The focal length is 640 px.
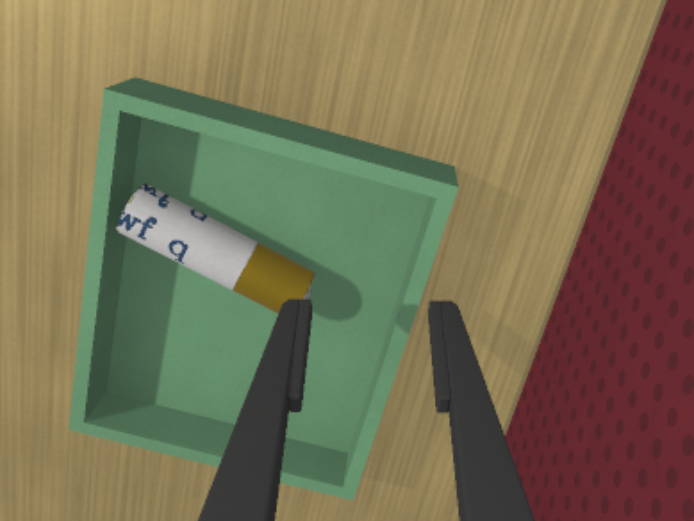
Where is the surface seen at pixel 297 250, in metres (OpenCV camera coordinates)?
(-0.014, -0.003, 0.175)

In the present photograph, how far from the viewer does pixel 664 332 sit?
19.85 inches

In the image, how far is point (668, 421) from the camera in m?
0.47

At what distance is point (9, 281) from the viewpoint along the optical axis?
19.2 centimetres

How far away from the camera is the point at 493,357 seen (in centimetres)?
18.7

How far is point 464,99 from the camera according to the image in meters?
0.16

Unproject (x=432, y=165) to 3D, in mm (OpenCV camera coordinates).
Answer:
(22, -24, 159)

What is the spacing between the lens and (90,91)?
166 mm

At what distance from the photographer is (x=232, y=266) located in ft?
0.54

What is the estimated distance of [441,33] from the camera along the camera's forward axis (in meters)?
0.15

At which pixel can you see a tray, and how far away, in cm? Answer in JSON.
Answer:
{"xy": [211, 339], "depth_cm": 19.0}

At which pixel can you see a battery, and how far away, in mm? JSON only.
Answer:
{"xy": [213, 248], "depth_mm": 163}
